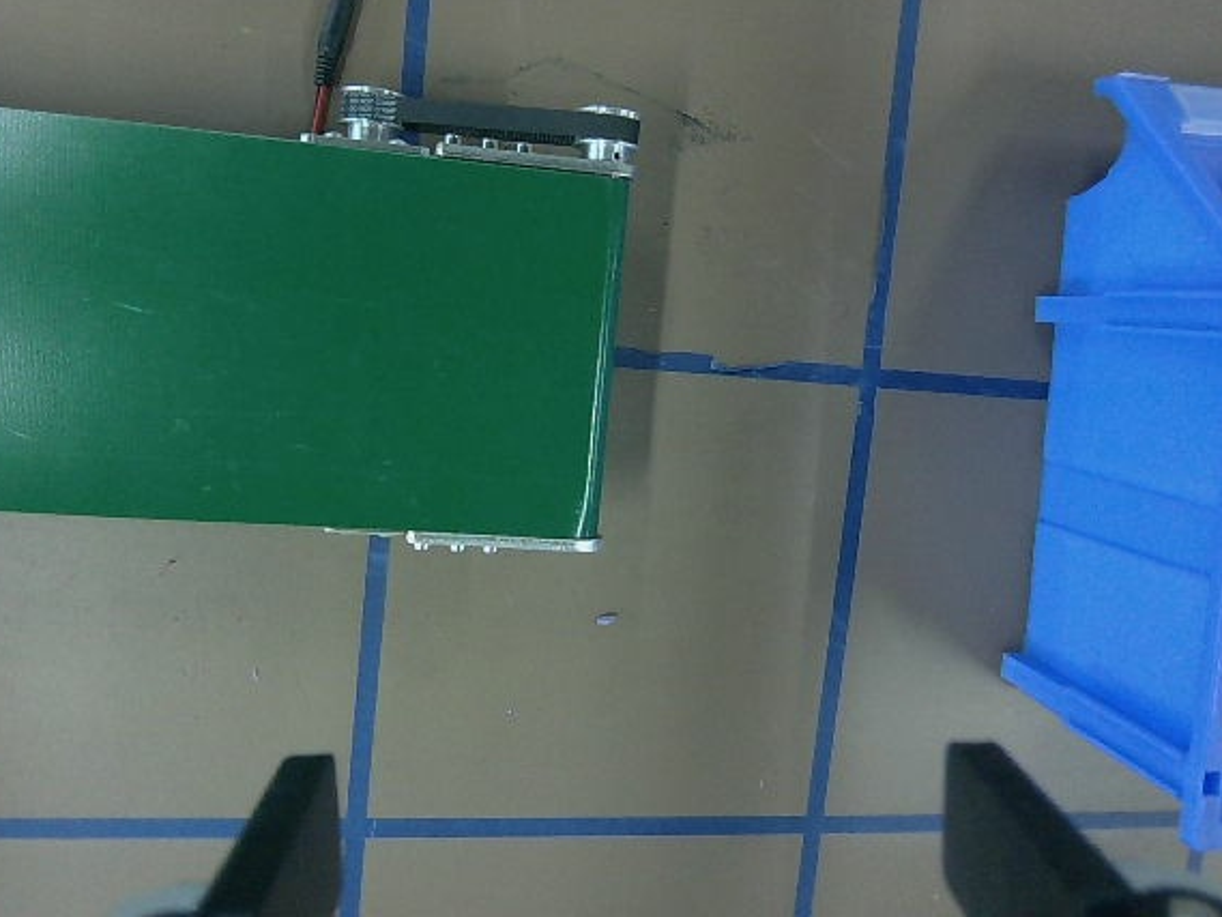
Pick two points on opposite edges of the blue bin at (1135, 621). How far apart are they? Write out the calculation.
Physical size ≈ 31.0 cm
Opposite edges: (1122, 76), (1122, 759)
Size in pixels = 759 - 76 = 683 px
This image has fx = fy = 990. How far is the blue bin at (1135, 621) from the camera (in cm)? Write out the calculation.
Depth = focal length · physical size / size in pixels = 990 · 31.0 / 683 = 44.9 cm
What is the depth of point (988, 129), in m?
0.498
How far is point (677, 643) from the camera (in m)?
0.498
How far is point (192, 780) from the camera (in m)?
0.463
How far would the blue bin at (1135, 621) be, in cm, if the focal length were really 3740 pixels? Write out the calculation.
Depth = focal length · physical size / size in pixels = 3740 · 31.0 / 683 = 169.8 cm
